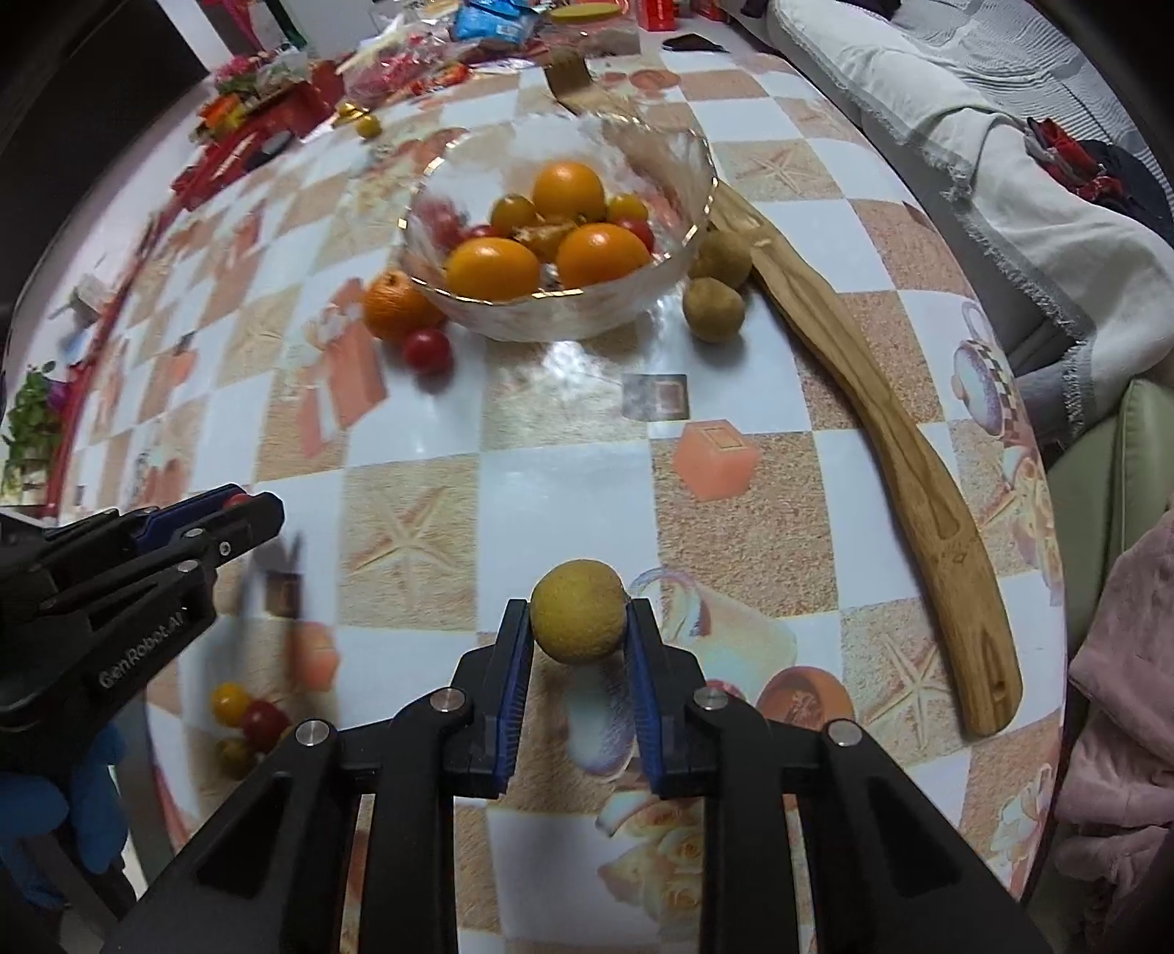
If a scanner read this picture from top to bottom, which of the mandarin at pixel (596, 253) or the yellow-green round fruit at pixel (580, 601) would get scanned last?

the yellow-green round fruit

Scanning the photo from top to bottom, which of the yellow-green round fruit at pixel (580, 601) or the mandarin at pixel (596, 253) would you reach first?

the mandarin

